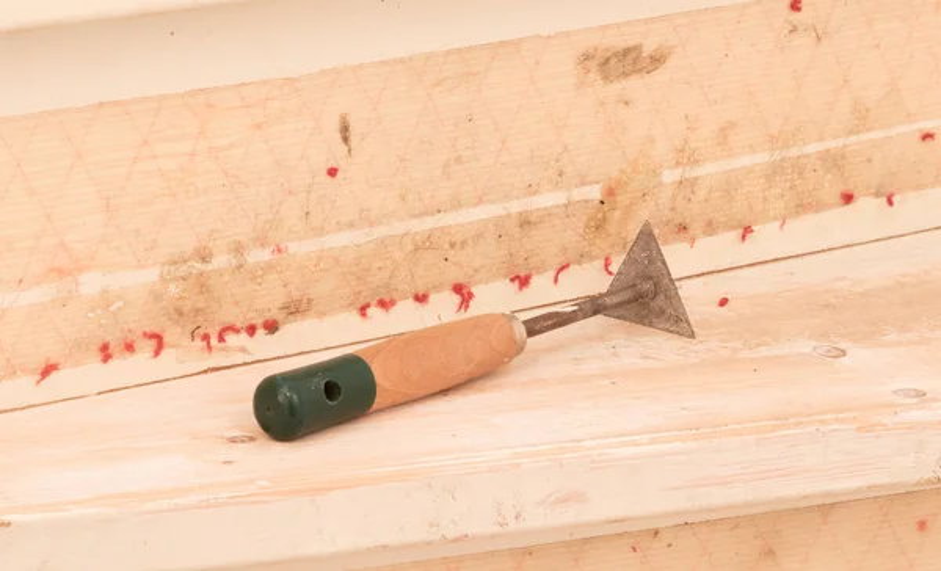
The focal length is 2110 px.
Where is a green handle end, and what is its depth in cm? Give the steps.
Position in the image: (314, 397)
Edge pixels: (256, 416), (374, 378)
Size in the image = √((374 - 256)² + (416 - 378)²) = 124 px
Physical size ≈ 5.6 cm
Depth = focal length × physical size / size in the image = 2110 × 5.6 / 124 = 95.3 cm
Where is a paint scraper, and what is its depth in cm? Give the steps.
Position in the image: (457, 352)
Edge pixels: (256, 418), (673, 283)
Size in the image = √((673 - 256)² + (418 - 283)²) = 438 px
Physical size ≈ 20.7 cm
Depth = focal length × physical size / size in the image = 2110 × 20.7 / 438 = 99.7 cm
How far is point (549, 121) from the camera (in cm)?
110.5
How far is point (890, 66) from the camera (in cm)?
114.8
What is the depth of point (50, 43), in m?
1.020
